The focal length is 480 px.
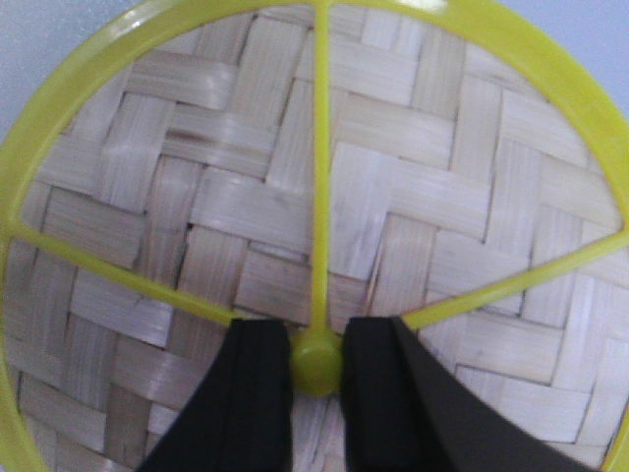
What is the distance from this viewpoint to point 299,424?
0.131 m

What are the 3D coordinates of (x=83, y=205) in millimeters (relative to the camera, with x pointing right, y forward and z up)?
(-65, 138, 6)

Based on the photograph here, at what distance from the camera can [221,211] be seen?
0.427 feet

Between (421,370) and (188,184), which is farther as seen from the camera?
(188,184)

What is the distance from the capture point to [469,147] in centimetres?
13.5

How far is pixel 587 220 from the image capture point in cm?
14.0

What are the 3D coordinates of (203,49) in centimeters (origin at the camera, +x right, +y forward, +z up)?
(-3.0, 13.8, 5.0)

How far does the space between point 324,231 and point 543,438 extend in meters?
0.088

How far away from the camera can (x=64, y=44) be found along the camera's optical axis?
0.533ft

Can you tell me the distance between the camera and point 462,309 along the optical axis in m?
0.131

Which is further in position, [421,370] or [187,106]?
[187,106]

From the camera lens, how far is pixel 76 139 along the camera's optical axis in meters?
0.140

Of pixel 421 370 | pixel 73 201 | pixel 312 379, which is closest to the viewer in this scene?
pixel 421 370

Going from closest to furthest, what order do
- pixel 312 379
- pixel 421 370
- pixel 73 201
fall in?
pixel 421 370 < pixel 312 379 < pixel 73 201

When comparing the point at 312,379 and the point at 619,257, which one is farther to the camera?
the point at 619,257

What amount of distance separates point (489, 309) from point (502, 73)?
0.067 m

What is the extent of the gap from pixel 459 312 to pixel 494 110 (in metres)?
0.057

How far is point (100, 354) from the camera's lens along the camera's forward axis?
0.138m

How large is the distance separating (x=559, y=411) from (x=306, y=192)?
0.316 feet

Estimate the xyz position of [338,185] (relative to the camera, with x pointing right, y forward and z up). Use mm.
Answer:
(7, 130, 11)

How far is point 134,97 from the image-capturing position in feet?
0.453

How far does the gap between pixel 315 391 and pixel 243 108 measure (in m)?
0.077

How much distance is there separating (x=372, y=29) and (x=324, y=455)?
0.119 meters
